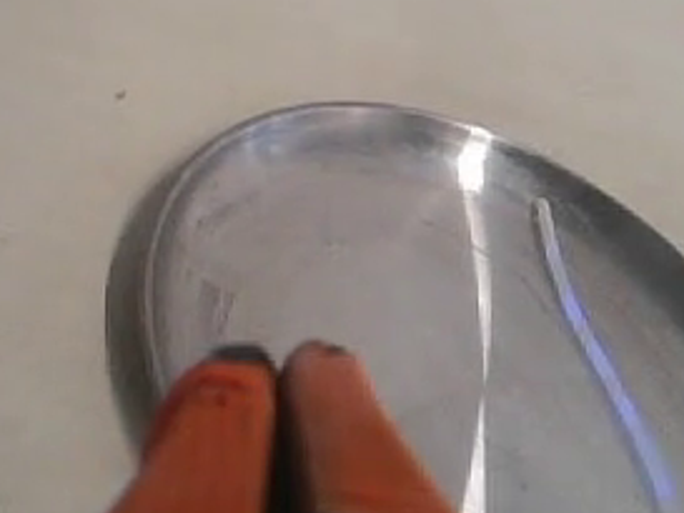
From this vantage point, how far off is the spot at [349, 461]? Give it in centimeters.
The distance from the camera to the spot at [349, 461] is 9.5 cm.

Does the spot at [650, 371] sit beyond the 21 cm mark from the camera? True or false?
true

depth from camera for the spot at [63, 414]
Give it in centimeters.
Seen from the camera, the spot at [63, 414] lies at a depth of 37.5 cm.

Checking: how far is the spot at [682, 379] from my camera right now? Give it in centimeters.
The distance between the lens and the spot at [682, 379] is 49.4 cm.

